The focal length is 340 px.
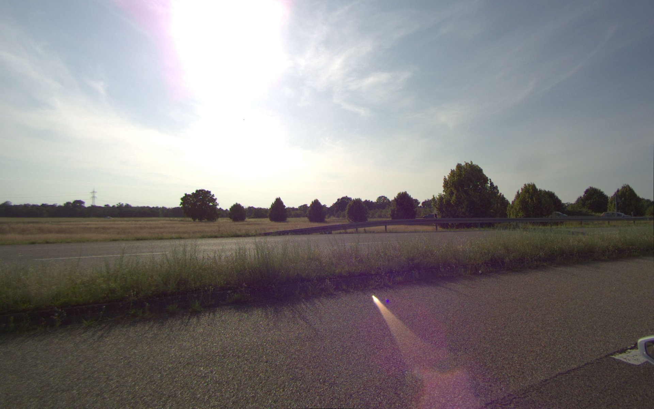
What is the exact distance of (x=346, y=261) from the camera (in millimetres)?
6648

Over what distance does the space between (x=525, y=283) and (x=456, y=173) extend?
23.6 meters

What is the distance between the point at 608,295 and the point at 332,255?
500cm

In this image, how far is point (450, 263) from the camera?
7600 millimetres

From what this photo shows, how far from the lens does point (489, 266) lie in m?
7.90

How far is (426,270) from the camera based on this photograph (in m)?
6.97

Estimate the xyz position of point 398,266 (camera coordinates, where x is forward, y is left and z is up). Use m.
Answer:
(7.04, -1.43, -1.20)

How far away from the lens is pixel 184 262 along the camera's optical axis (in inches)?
211

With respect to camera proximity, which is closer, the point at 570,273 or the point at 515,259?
the point at 570,273

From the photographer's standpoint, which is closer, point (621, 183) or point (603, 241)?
point (603, 241)

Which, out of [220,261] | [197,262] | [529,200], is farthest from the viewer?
[529,200]

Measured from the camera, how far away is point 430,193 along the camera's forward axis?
30.1 metres

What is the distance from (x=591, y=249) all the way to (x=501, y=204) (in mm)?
59614

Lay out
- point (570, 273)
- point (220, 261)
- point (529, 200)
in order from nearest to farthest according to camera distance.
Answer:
point (220, 261), point (570, 273), point (529, 200)

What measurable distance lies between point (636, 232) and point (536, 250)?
7.67 meters

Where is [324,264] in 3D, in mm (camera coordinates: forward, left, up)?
(6656, 106, -1091)

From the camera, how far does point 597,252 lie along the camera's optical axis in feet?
33.9

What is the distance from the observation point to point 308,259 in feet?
22.2

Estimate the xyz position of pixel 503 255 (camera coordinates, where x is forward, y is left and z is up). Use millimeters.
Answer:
(8568, -4460, -1182)

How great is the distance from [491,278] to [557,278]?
1507 millimetres

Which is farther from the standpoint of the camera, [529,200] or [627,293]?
[529,200]

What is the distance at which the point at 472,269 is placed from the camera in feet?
25.1

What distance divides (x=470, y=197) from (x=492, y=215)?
3.04 metres
